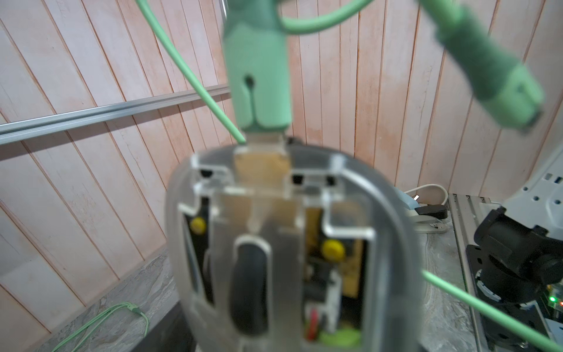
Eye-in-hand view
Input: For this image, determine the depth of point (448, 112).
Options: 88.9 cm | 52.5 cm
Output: 52.5 cm
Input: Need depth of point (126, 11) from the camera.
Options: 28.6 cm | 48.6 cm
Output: 48.6 cm
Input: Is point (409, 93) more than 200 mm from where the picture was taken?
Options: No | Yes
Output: Yes
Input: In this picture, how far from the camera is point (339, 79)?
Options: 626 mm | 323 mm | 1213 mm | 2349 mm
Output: 626 mm
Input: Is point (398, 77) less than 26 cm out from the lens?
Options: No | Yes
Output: No
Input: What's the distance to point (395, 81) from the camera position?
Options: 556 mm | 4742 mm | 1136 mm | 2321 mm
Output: 556 mm
